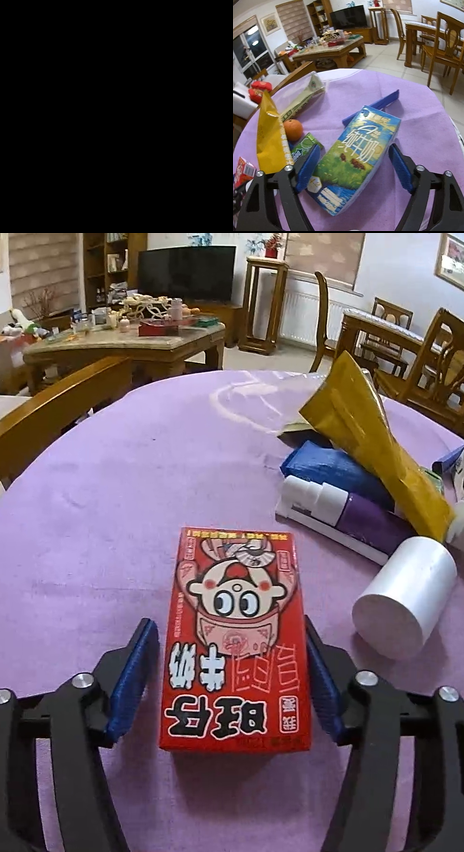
the point at (324,121) depth from viewpoint: 193 mm
camera range to the green gum pack at pixel (304,147): 149 mm
greater camera distance (the blue-and-green milk carton at pixel (358,160), the point at (298,48)): The point at (298,48)
